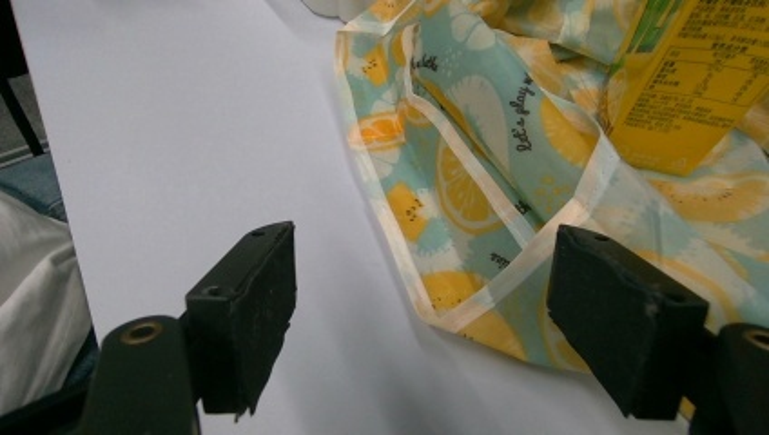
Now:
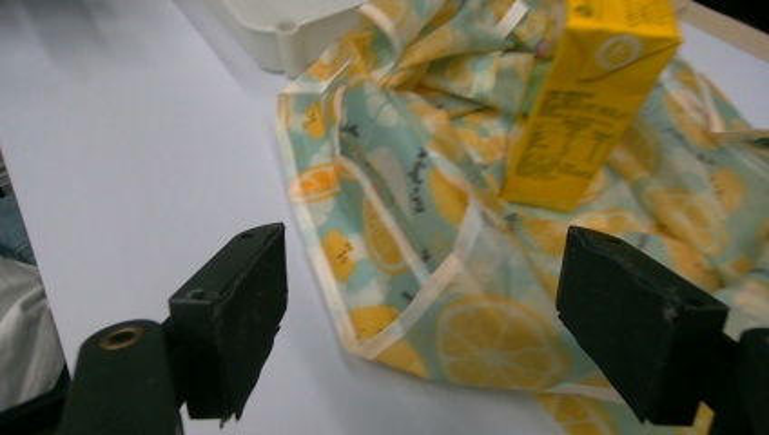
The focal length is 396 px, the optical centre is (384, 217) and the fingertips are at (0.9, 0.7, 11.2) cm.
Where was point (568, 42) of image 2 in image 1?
out of view
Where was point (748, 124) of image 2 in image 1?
out of view
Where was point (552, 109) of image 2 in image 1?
[698, 27]
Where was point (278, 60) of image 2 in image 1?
[334, 2]
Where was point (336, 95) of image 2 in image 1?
[404, 33]
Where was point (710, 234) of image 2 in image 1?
out of view
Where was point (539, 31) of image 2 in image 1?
out of view
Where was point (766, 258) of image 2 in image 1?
out of view
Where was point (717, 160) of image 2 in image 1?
out of view
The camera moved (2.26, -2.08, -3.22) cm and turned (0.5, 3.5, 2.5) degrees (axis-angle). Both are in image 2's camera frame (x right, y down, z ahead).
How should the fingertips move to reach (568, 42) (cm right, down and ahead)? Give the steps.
In image 1: out of view, so can't triangulate
Estimated depth ≈ 14.9 cm
Right of the camera = (x - centre x) * depth / focal length = (568 - 384) * 14.9 / 396 = 6.9 cm
Down from the camera = (y - centre y) * depth / focal length = (42 - 217) * 14.9 / 396 = -6.6 cm
Offset = (right, down, depth) - fingertips = (6.9, -6.6, 14.9) - (0.9, 0.7, 11.2) = (6.0, -7.3, 3.7) cm
Between the fingers? no
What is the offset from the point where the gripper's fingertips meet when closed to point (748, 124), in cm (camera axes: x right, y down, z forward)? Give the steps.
In image 1: out of view, so can't triangulate
Estimated depth ≈ 23.5 cm
Right of the camera ≈ 21.8 cm
Down from the camera ≈ -5.6 cm
Offset = (right, down, depth) - fingertips = (21.8, -5.6, 23.5) - (0.9, 0.7, 11.2) = (20.9, -6.3, 12.3) cm
Between the fingers? no
